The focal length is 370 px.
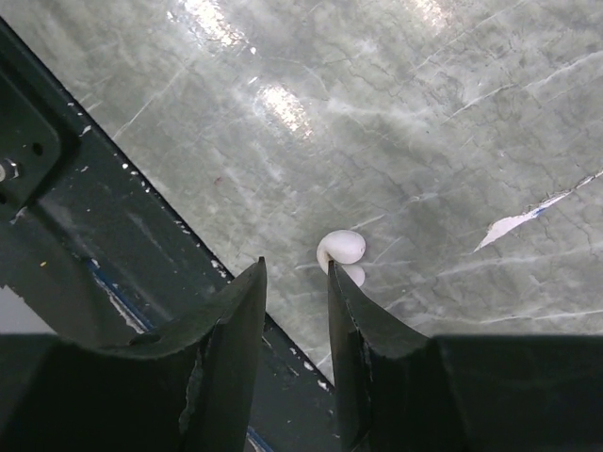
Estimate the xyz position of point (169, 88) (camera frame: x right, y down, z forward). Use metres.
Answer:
(-0.062, -0.060, 0.165)

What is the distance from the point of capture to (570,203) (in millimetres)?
145

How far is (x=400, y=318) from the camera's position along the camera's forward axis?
0.18m

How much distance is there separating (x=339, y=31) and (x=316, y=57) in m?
0.01

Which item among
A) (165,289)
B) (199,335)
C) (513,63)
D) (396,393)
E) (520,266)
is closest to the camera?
(396,393)

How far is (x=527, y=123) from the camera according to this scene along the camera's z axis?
139 millimetres

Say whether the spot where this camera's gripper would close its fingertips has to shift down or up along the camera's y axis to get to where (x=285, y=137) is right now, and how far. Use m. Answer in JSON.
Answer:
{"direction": "up", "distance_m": 0.056}

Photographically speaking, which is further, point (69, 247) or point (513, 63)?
point (69, 247)

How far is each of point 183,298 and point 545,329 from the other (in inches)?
6.96

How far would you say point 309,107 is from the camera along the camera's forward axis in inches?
6.08

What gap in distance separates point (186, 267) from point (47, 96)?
10.6 centimetres

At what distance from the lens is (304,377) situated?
200mm

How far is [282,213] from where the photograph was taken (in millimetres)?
173

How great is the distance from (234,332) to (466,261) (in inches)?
4.36

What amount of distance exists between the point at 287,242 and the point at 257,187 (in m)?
0.03

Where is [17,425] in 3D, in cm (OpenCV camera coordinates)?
(-2.5, 1.7, 3.1)

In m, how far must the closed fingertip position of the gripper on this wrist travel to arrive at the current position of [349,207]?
0.04

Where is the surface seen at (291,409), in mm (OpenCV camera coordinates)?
(-9, 105, 208)

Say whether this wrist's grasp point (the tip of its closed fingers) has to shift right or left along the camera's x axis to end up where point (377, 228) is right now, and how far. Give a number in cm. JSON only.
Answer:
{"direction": "right", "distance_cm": 3.6}

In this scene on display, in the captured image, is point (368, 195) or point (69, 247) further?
point (69, 247)

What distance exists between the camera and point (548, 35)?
0.13 m

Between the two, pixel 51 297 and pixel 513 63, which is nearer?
pixel 513 63

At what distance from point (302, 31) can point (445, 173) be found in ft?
0.26

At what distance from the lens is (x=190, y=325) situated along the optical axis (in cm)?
8.3

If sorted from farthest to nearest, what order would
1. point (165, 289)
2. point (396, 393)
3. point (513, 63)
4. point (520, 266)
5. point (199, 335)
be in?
point (165, 289), point (520, 266), point (513, 63), point (199, 335), point (396, 393)

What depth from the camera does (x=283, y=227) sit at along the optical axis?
17.5 centimetres

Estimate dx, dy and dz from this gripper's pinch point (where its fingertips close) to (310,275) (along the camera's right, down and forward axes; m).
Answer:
(0.006, 0.006, 0.031)
